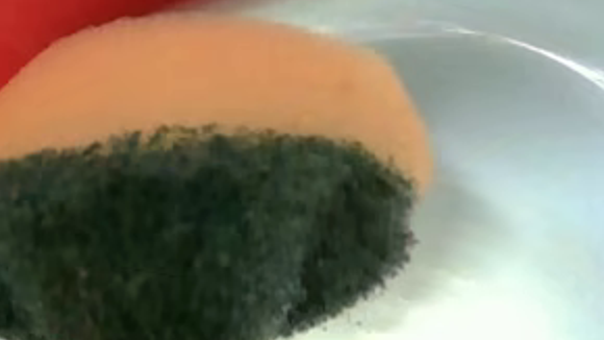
Question: Roughly how far is the spot at pixel x=332, y=11 from the sponge at x=175, y=234 in the actual scene?
[1] 0.238 metres
[2] 0.028 metres
[3] 0.057 metres
[4] 0.116 metres
Answer: [3]

Question: What's the depth of the sponge at x=175, y=234 in this frame?
[1] 0.038 metres
[2] 0.067 metres
[3] 0.119 metres
Answer: [2]

Question: Estimate the camera's range to the spot at pixel x=577, y=5.
[1] 0.118 metres
[2] 0.060 metres
Answer: [1]

Question: How much farther than the spot at pixel x=182, y=261 is the spot at pixel x=582, y=309 from the camera?
[1] 0.076 metres
[2] 0.041 metres
Answer: [1]

Question: Hey, which is nearer the camera, the spot at pixel x=423, y=282 or the spot at pixel x=228, y=272?
[1] the spot at pixel x=228, y=272
[2] the spot at pixel x=423, y=282
Answer: [1]

Question: Could you check if the spot at pixel x=332, y=11 is closer to the camera than 0.048 metres?
[1] Yes
[2] No
Answer: [2]

